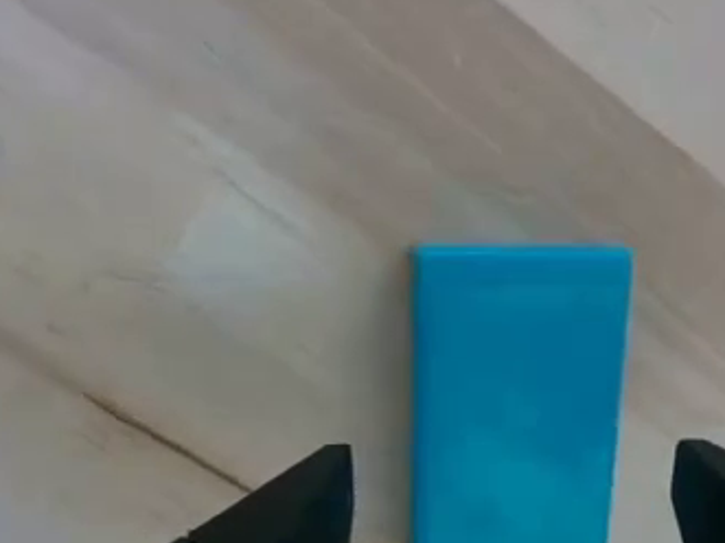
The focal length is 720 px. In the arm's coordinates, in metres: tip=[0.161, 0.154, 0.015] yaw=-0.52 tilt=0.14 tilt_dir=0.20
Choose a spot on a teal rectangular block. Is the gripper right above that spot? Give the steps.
Teal rectangular block: pixel (520, 419)
Where the gripper would land: (518, 448)
Error right in the picture ≈ 0.000 m
Error up in the picture ≈ 0.004 m
Picture right, in the arm's axes = (cos(yaw), sin(yaw)) = (cos(-0.52), sin(-0.52)) = (0.868, -0.497)
Picture up, in the arm's axes = (-sin(yaw), cos(yaw)) = (0.497, 0.868)
Move = error right × picture right + error up × picture up = 0.000 × (0.868, -0.497) + 0.004 × (0.497, 0.868) = (0.002, 0.003) m
New position = tip + move = (0.161, 0.154) + (0.002, 0.003) = (0.163, 0.157) m
Length of the move = √(0.002² + 0.003²) = 0.004 m
Lined up (within 0.02 m)? 0.004 < 0.02, so yes
